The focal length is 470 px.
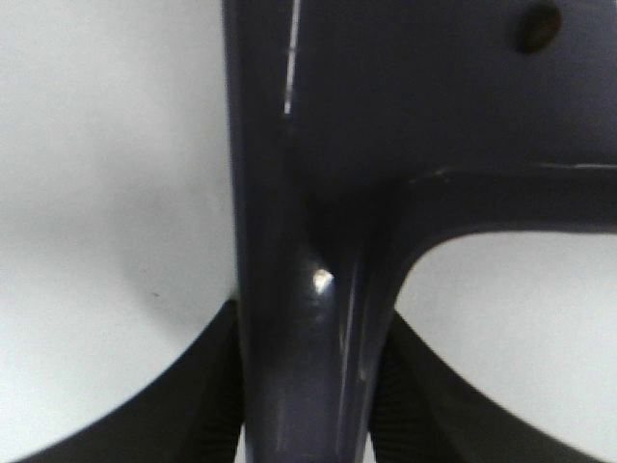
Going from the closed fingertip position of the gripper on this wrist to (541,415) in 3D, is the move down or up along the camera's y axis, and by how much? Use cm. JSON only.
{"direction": "down", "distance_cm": 2.7}

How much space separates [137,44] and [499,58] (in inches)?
2.76

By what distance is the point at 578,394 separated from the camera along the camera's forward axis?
135mm

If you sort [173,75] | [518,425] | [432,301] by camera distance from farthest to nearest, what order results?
[432,301] > [173,75] > [518,425]

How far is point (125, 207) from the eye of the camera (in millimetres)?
105

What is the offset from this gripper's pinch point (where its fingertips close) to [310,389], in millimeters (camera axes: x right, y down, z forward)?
(1, 15, 6)

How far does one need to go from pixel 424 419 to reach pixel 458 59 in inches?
2.66

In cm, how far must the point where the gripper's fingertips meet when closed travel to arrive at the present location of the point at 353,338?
1.2

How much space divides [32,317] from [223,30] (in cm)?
8.5

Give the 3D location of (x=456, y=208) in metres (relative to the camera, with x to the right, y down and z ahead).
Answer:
(0.035, 0.000, 0.111)

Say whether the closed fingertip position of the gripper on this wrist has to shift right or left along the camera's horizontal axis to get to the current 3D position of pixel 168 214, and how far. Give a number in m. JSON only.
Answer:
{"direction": "left", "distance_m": 0.031}

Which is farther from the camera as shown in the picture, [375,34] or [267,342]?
[267,342]

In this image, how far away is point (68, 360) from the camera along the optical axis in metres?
0.13

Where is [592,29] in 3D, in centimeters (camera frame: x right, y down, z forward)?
(5.6, -3.5, 9.4)

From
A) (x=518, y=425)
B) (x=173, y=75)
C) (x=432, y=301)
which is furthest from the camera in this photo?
(x=432, y=301)

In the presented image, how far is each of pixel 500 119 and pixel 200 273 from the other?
0.249 feet

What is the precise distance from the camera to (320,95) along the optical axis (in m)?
0.10

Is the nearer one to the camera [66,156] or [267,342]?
[66,156]

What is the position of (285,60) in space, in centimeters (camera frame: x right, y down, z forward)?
(-0.4, -3.0, 9.6)

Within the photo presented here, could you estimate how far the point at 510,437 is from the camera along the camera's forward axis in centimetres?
6.6

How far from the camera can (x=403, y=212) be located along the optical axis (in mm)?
111

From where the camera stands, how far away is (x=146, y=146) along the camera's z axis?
9.8 cm

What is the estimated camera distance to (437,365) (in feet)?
0.29

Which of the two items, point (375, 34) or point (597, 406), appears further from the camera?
point (597, 406)

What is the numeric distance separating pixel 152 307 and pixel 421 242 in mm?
68

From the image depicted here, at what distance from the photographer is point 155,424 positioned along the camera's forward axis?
67mm

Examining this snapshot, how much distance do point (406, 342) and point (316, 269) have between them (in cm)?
2.9
